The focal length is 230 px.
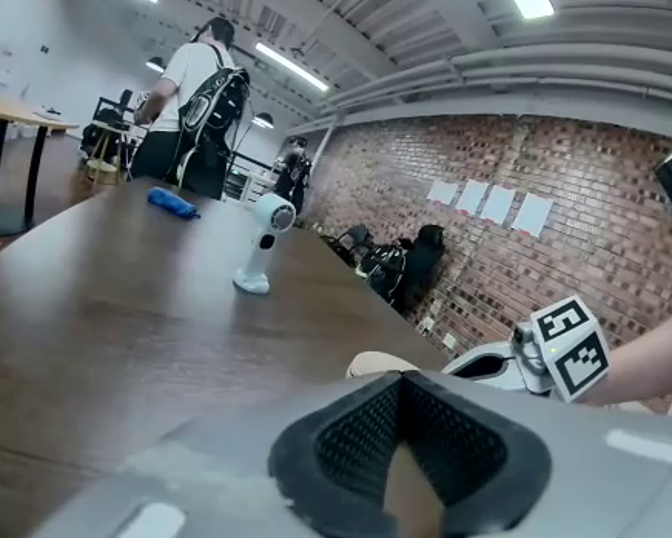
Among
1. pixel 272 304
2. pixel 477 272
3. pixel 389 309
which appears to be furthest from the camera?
pixel 477 272

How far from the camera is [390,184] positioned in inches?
99.75

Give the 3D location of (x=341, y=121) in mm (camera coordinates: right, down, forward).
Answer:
(-1, -2891, 4094)

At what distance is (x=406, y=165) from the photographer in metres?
2.383

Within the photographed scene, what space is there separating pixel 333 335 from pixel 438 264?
1.620 m

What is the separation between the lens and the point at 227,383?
0.237 metres

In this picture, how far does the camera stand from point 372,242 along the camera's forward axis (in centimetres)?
254.4

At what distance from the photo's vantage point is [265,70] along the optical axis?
3700mm

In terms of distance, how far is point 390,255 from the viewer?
1.645m

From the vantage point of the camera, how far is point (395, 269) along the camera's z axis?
1.572 metres

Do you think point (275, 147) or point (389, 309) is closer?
point (389, 309)

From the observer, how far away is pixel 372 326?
509 mm

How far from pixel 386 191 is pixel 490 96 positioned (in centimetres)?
154.0

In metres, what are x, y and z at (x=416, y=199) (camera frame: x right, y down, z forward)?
(0.788, -0.693, 2.142)

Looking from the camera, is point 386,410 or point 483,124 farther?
point 483,124

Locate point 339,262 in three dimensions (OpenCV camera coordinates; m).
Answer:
(0.014, -0.023, 0.892)

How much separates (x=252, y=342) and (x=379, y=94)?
3558mm

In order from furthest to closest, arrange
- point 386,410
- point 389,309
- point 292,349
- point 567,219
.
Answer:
point 567,219 → point 389,309 → point 292,349 → point 386,410

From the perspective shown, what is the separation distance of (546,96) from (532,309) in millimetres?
1772

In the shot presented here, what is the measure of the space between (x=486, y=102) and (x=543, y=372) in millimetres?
2549

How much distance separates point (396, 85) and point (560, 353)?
3.265 meters

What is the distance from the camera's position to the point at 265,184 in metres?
3.622

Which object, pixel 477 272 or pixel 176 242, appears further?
pixel 477 272
